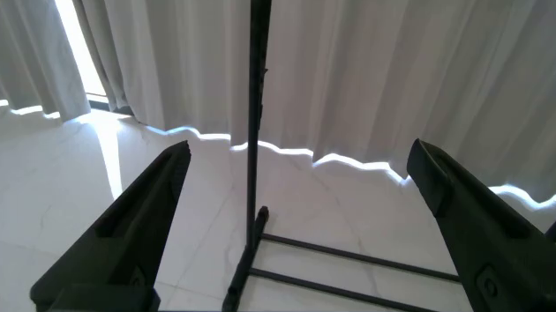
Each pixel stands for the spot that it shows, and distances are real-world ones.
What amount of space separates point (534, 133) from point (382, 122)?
60.0 centimetres

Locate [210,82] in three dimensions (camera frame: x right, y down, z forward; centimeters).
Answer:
(-31.8, -34.9, 135.3)

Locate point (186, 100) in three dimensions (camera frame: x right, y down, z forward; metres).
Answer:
(-0.458, -0.283, 1.439)

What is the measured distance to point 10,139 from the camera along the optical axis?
50.63 inches

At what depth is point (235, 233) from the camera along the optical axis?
97.7 centimetres

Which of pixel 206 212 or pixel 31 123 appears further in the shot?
pixel 31 123

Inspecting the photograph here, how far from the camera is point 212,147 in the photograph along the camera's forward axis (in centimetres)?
140.0

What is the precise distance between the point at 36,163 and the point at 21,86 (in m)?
0.619

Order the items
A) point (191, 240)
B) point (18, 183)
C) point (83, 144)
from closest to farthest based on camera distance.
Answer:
1. point (191, 240)
2. point (18, 183)
3. point (83, 144)

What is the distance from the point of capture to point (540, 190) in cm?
127.2

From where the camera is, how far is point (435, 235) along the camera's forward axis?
1040mm

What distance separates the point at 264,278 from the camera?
841 mm

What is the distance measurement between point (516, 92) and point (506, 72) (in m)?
0.100

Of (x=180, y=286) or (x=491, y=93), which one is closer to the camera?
(x=180, y=286)

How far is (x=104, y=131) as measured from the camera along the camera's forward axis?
1.412m

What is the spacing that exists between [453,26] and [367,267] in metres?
0.900

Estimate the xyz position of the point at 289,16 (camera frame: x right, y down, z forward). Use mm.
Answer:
(48, -554, 1131)

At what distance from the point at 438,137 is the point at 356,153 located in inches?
14.13

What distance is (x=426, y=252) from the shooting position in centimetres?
98.9

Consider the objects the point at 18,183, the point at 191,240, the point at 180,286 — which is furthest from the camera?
the point at 18,183

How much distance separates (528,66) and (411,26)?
0.452m

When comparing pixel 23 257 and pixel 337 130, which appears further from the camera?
pixel 337 130

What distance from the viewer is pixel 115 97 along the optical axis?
150.9cm
